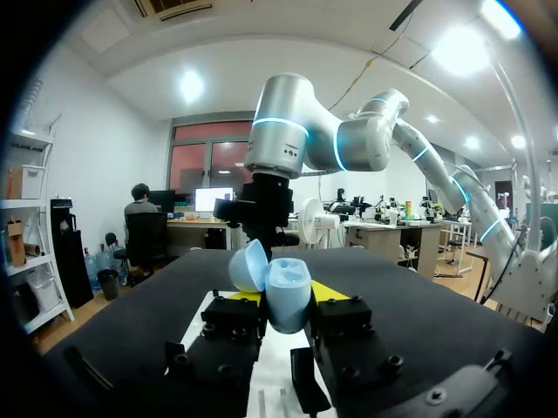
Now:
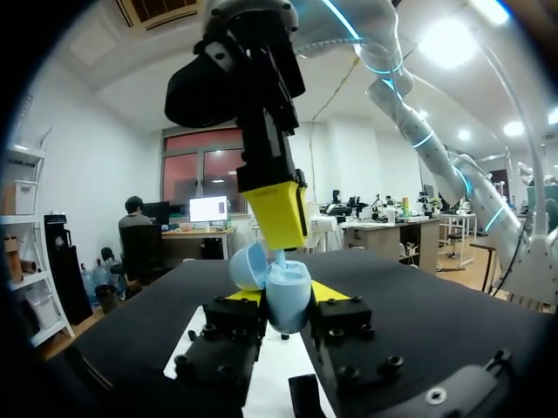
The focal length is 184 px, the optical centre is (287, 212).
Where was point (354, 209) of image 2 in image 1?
[357, 208]
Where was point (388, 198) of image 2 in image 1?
[392, 200]
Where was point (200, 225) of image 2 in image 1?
[205, 215]
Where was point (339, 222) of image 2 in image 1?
[342, 220]
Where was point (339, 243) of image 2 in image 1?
[341, 241]
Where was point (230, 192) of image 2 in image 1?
[236, 184]
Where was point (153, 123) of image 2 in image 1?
[162, 112]
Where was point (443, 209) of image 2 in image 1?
[445, 215]
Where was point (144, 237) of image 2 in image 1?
[149, 224]
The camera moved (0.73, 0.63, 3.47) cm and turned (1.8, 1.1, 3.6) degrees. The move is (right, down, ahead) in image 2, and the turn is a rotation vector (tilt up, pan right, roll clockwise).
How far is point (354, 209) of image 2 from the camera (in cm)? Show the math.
In image 1: (357, 208)
Lens distortion: small
Without the rotation = (357, 208) rotated by (-1.8, -1.1, -3.6) degrees = (353, 210)
Disparity in x = 353 - 354 = -1 px, too small to triangulate
Depth by eye ≈ 184.3 cm
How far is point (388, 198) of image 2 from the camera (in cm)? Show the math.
In image 1: (392, 200)
Lens distortion: too large to triangulate
Depth by eye ≈ 230.8 cm
